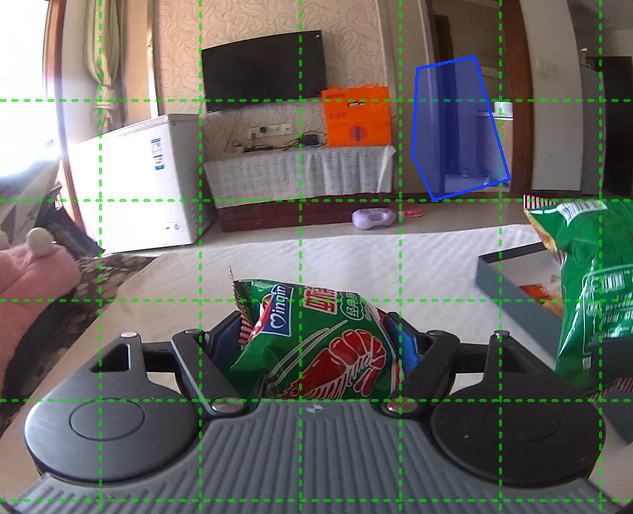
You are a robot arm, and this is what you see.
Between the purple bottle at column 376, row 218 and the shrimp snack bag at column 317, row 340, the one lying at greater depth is the purple bottle.
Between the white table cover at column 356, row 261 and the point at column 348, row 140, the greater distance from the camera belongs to the point at column 348, row 140.
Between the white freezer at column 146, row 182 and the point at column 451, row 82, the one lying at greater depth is the point at column 451, row 82.
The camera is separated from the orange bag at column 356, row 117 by 1.67m.
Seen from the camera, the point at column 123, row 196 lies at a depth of 1.66m.
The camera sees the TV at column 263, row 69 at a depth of 1.85m.
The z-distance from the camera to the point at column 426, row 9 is 1.61m.
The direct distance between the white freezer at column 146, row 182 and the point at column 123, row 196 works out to 0.23m.
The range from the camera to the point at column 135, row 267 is 0.51m.
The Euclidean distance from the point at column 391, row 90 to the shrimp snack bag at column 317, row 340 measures 2.27m.
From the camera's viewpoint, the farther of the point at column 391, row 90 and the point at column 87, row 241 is the point at column 391, row 90.
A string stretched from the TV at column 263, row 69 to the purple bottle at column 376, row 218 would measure 1.35m.
